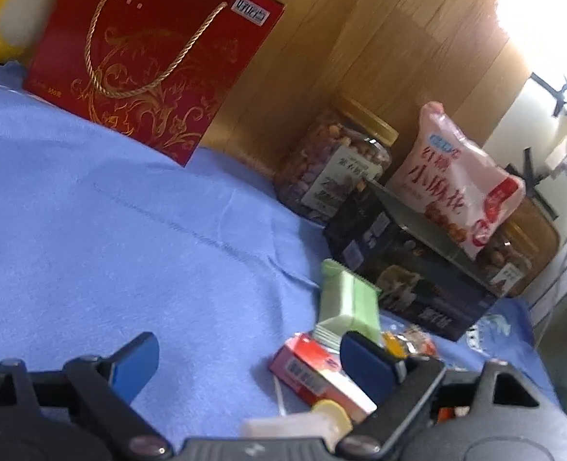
Can you tell how far the nut jar located at (x=337, y=168) is from the camera?
Answer:
Looks like 16.5 in.
What's the as-the-crow-flies distance from the nut jar located at (x=337, y=168) to the green packet located at (x=347, y=304)?
Answer:
Just about 7.7 in.
Which of the two, the pink snack bag located at (x=458, y=192) or the green packet located at (x=347, y=304), is further from the camera?
Answer:
Farther: the pink snack bag
